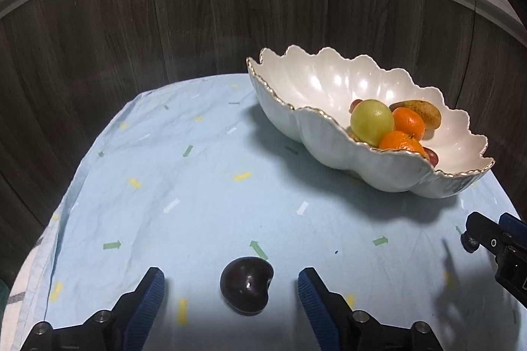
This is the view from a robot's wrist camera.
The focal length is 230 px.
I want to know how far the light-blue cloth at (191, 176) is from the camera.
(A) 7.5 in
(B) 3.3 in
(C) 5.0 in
A
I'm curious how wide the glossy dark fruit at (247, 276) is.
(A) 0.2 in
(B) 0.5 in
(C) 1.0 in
C
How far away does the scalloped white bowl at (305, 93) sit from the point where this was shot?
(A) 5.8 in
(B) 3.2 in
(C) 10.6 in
C
